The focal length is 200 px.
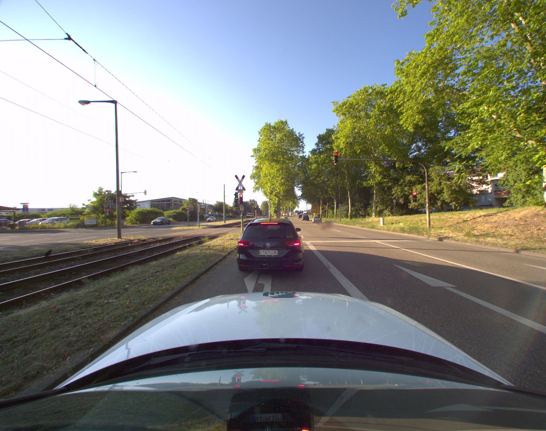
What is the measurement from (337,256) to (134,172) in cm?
4324

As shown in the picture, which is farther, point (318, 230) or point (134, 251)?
point (318, 230)

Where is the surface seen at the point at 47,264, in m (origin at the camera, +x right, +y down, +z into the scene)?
(-8.16, 1.77, 7.28)

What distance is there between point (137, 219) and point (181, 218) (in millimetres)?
18952

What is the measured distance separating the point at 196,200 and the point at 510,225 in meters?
76.3

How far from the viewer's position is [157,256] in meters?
8.11

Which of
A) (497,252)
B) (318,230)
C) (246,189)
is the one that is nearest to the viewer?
(497,252)

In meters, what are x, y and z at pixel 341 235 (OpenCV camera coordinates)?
(4.65, 1.53, 14.74)

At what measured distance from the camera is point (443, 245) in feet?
32.2

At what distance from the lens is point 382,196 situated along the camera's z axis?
34.8 m

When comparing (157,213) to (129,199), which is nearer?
(129,199)

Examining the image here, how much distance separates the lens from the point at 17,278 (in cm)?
556

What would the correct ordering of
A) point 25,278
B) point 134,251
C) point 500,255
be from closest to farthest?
1. point 25,278
2. point 500,255
3. point 134,251

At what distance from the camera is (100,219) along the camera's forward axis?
36.1m

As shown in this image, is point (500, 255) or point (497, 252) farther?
point (497, 252)

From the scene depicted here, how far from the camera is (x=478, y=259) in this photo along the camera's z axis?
6.62 meters

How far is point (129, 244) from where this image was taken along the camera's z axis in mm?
12939

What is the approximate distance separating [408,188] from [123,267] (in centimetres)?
3109

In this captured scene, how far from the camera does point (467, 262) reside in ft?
20.4

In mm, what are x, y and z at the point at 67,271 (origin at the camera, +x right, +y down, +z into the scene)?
(-6254, 1677, 6097)

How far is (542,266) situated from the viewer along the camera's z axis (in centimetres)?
569

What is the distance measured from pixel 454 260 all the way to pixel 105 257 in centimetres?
1300

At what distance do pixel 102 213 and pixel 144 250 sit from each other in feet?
110
